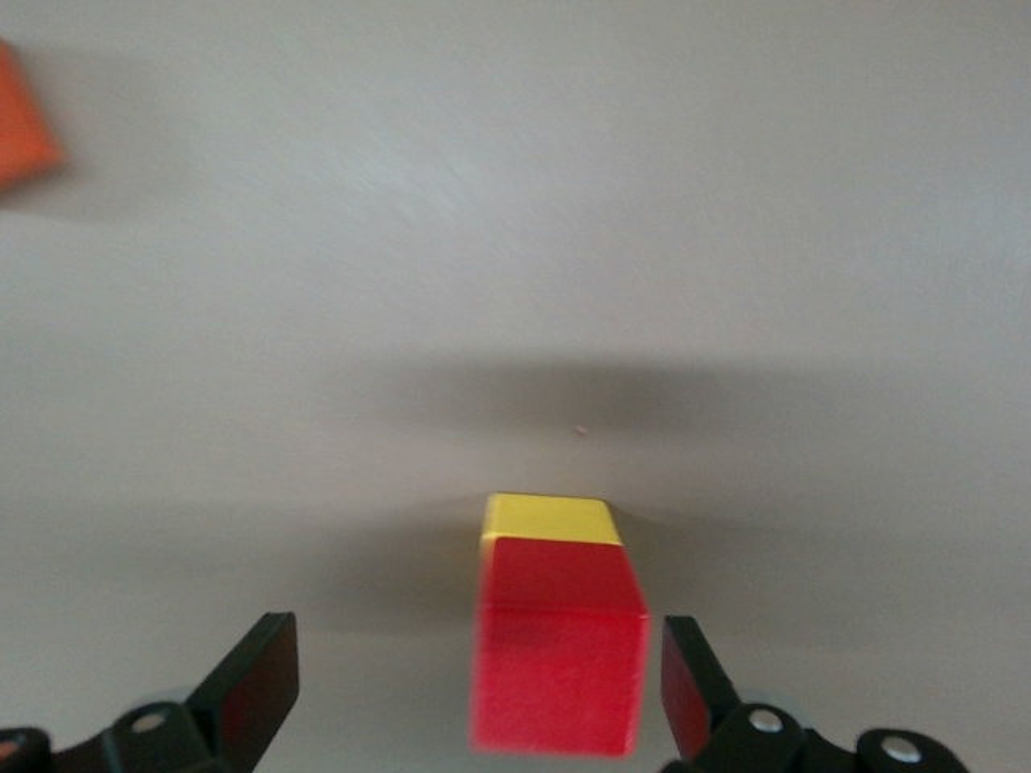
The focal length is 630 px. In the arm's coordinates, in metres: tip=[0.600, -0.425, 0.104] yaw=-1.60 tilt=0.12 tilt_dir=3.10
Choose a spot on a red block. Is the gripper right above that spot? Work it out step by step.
Red block: at (559, 607)
Going straight down, the gripper lands at: (486, 580)
Error right in the picture ≈ 0.022 m
Error up in the picture ≈ -0.003 m
Picture right, in the arm's axes = (cos(yaw), sin(yaw)) = (cos(-1.60), sin(-1.60)) = (-0.029, -1.000)
Picture up, in the arm's axes = (-sin(yaw), cos(yaw)) = (1.000, -0.029)
Move = error right * picture right + error up * picture up = 0.022 * (-0.029, -1.000) + (-0.003) * (1.000, -0.029) = (-0.004, -0.022) m
New position = tip + move = (0.600, -0.425) + (-0.004, -0.022) = (0.596, -0.447) m
Length of the move = sqrt((-0.004)^2 + (-0.022)^2) = 0.022 m
Lined up (within 0.02 m)? 0.022 >= 0.02, so no
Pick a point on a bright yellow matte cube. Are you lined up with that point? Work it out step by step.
Bright yellow matte cube: at (527, 516)
Going straight down, the gripper lands at: (486, 580)
Error right in the picture ≈ 0.013 m
Error up in the picture ≈ -0.005 m, after correcting for the viewing angle (in raw pixels, the point is above the landing spot)
Picture right, in the arm's axes = (cos(yaw), sin(yaw)) = (cos(-1.60), sin(-1.60)) = (-0.029, -1.000)
Picture up, in the arm's axes = (-sin(yaw), cos(yaw)) = (1.000, -0.029)
Move = error right * picture right + error up * picture up = 0.013 * (-0.029, -1.000) + (-0.005) * (1.000, -0.029) = (-0.005, -0.013) m
New position = tip + move = (0.600, -0.425) + (-0.005, -0.013) = (0.595, -0.438) m
Length of the move = sqrt((-0.005)^2 + (-0.013)^2) = 0.014 m
Lined up (within 0.02 m)? 0.014 < 0.02, so yes
